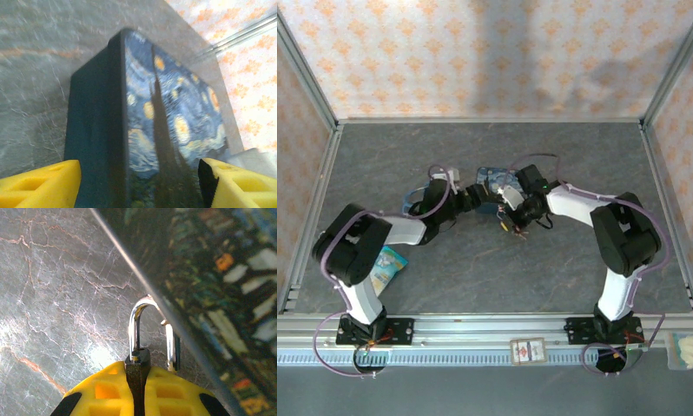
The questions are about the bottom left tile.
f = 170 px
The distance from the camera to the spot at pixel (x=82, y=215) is 0.124 meters.
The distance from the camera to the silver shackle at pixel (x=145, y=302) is 0.076 meters.
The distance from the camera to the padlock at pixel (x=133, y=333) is 0.078 meters.
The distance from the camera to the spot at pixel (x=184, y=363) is 0.103 meters.
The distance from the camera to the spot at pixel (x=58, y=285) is 0.132 meters.
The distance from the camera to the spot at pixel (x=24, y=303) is 0.143 meters.
